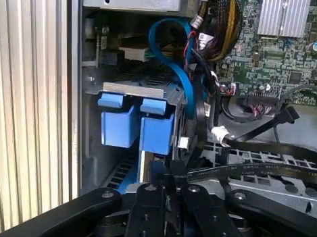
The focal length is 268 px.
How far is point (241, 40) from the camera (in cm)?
28.4
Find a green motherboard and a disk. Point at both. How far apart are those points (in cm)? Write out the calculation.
Green motherboard: at (293, 13), depth ≈ 26.0 cm
Disk: at (121, 120), depth ≈ 19.2 cm
Gap in the image plane ≈ 18.9 cm
Depth gap = 26.0 − 19.2 = 6.8 cm
Total distance = √(gap in the image plane² + depth gap²) = √(18.9² + 6.8²) = 20.1 cm
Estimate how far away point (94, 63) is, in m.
0.20
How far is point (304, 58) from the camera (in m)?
0.27
